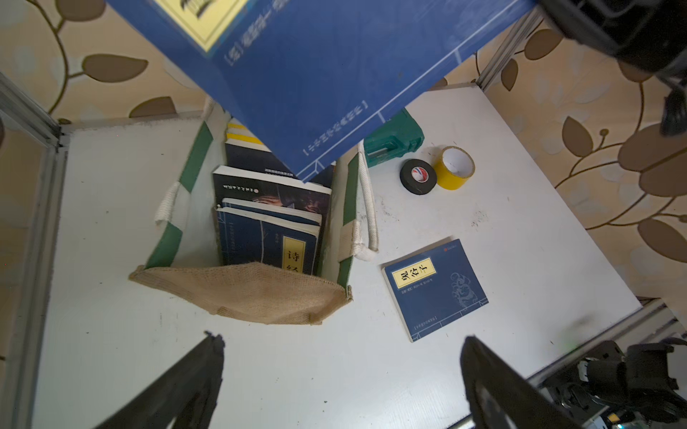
To keep clear of the book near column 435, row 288, which way should the gripper head, right or left, from the camera's view? Format: JSON
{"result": "left"}
Do you disagree or agree: the gripper isn't to the left of the book in the wrist camera image. Format: JSON
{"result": "disagree"}
